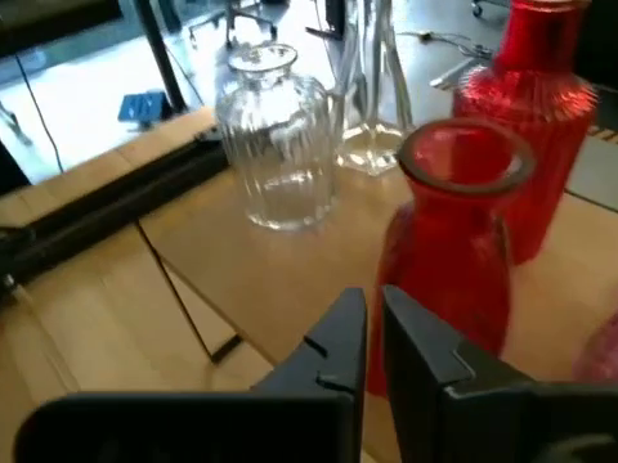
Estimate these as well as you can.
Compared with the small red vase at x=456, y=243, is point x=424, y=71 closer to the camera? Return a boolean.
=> false
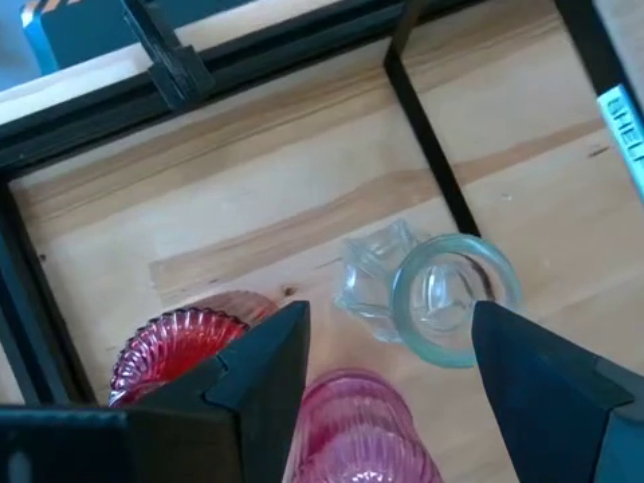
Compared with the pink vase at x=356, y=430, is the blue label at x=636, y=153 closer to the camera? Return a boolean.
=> true
